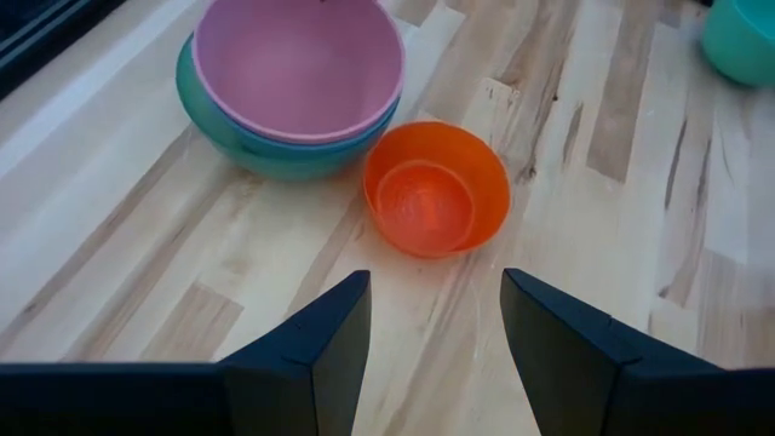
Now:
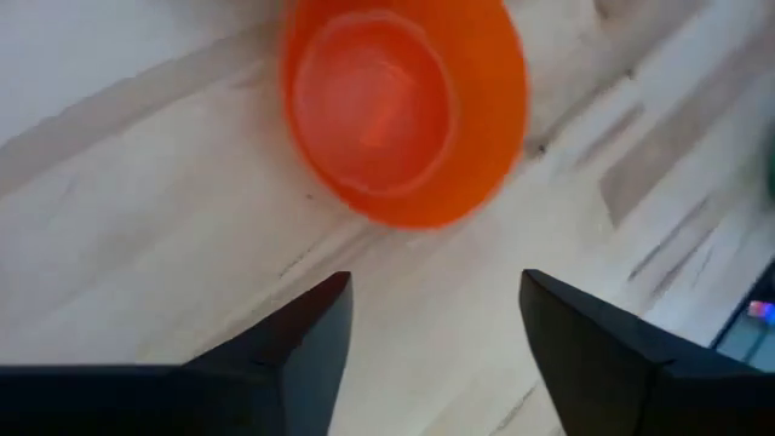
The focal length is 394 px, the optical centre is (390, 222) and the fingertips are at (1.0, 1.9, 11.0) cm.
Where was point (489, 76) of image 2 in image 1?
[471, 156]
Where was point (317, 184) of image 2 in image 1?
[420, 262]
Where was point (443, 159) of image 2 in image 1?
[475, 210]
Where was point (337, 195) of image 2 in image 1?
[433, 260]
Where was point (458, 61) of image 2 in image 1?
[451, 160]
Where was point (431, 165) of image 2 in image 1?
[471, 217]
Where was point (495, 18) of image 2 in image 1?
[456, 131]
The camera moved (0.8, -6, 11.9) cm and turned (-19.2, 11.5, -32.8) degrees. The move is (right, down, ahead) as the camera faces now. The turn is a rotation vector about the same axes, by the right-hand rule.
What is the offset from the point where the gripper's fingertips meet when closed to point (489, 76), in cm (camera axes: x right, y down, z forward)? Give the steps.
Same point in image 1: (471, 156)
Lens distortion: small
With the camera's turn undone = (471, 156) rotated by (19.2, -11.5, 32.8) degrees = (461, 57)
Shift in x = 461 - 489 = -28 px
Pixels from centre = 461 - 390 = 71 px
Depth = (focal length * move right - pixels from centre * move ahead) / shift = (394 * 0.8 - 71 * 11.9) / (-28) = (315.2 - 844.9) / (-28) = -529.7 / (-28) = 18.9 cm
Right of the camera = (x - centre x) * depth / focal length = (489 - 390) * 18.9 / 394 = 4.7 cm
Down from the camera = (y - centre y) * depth / focal length = (76 - 222) * 18.9 / 394 = -7.0 cm
From the fingertips = (right, down, depth) - fingertips = (4.7, -7.0, 18.9) - (1.0, 1.9, 11.0) = (3.7, -8.9, 7.9) cm
Between the fingers? no
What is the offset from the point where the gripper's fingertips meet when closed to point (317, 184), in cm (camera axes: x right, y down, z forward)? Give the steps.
Same point in image 1: (420, 262)
Lens distortion: small
With the camera's turn undone = (420, 262) rotated by (19.2, -11.5, 32.8) degrees = (355, 122)
Shift in y = 122 - 184 = -62 px
Pixels from centre = 122 - 222 = -100 px
Depth = (focal length * move down - pixels from centre * move ahead) / shift = (394 * (-6) - (-100) * 11.9) / (-62) = (-2364 - (-1190)) / (-62) = -1174 / (-62) = 18.9 cm
Right of the camera = (x - centre x) * depth / focal length = (317 - 390) * 18.9 / 394 = -3.5 cm
Down from the camera = (y - centre y) * depth / focal length = (184 - 222) * 18.9 / 394 = -1.8 cm
From the fingertips = (right, down, depth) - fingertips = (-3.5, -1.8, 18.9) - (1.0, 1.9, 11.0) = (-4.5, -3.7, 7.9) cm
Between the fingers? no
